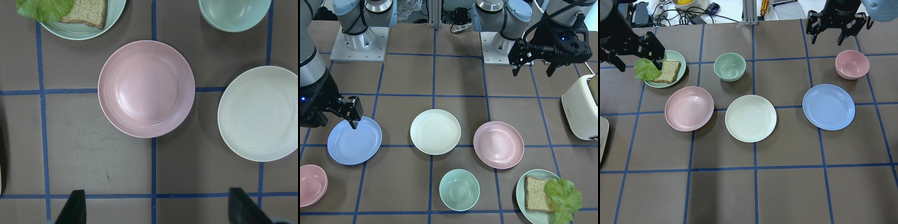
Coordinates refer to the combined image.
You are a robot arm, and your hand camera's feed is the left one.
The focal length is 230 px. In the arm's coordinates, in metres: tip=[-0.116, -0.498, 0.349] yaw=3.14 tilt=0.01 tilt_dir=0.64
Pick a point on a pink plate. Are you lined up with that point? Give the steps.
Pink plate: pixel (146, 88)
Spot straight below the gripper: (144, 117)
Error right in the picture ≈ 0.006 m
Error up in the picture ≈ 0.065 m
Picture right, in the arm's axes = (cos(yaw), sin(yaw)) = (cos(3.14), sin(3.14)) = (-1.000, 0.002)
Picture up, in the arm's axes = (-sin(yaw), cos(yaw)) = (-0.002, -1.000)
Move = error right × picture right + error up × picture up = 0.006 × (-1.000, 0.002) + 0.065 × (-0.002, -1.000) = (-0.006, -0.065) m
New position = tip + move = (-0.116, -0.498) + (-0.006, -0.065) = (-0.122, -0.563) m
Length of the move = √((-0.006)² + (-0.065)²) = 0.065 m
Lined up (within 0.02 m)? 0.065 ≥ 0.02, so no
